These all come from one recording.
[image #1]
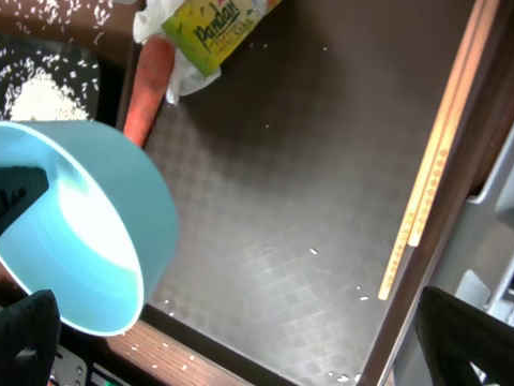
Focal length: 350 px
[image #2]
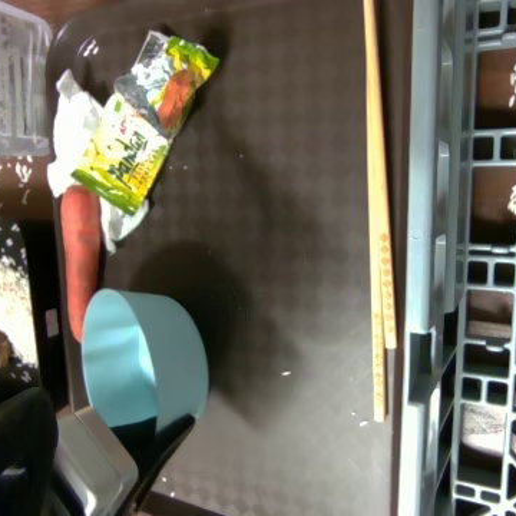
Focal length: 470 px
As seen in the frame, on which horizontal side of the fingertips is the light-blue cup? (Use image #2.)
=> left
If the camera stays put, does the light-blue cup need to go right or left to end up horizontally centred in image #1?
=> right
